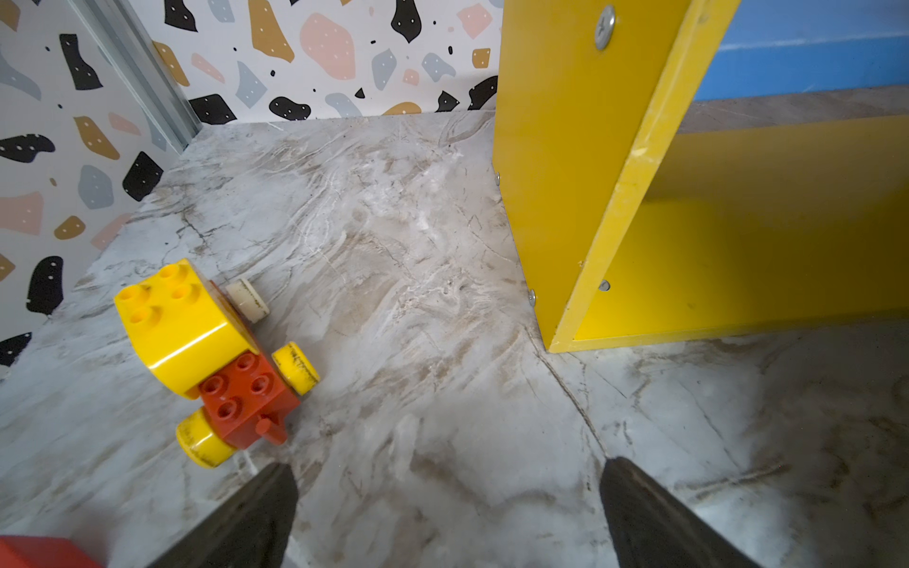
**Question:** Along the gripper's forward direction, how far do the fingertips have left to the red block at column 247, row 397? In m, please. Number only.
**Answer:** 0.052

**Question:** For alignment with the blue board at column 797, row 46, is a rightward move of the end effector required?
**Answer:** Yes

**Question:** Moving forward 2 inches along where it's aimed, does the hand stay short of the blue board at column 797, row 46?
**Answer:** No

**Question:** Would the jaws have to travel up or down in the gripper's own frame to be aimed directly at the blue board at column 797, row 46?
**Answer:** up

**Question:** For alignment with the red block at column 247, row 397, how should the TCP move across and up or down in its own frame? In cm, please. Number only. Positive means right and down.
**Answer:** -9.5, 2.1

